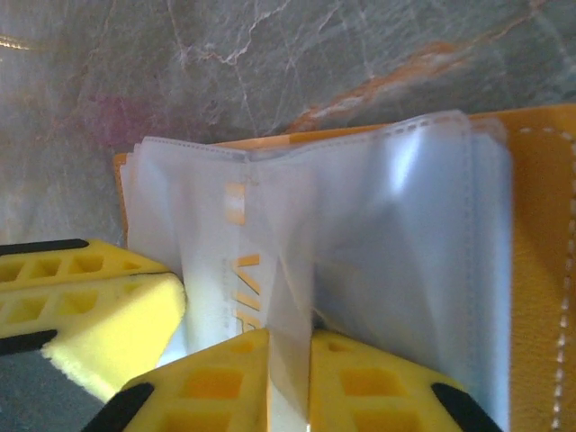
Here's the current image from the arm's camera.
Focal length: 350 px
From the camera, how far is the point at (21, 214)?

0.331 m

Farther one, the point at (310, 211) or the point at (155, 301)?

the point at (155, 301)

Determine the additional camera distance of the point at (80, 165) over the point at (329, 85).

0.119 m

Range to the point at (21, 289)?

0.102 m

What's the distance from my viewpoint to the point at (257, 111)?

0.098 m

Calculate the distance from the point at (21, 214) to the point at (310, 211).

0.363 m

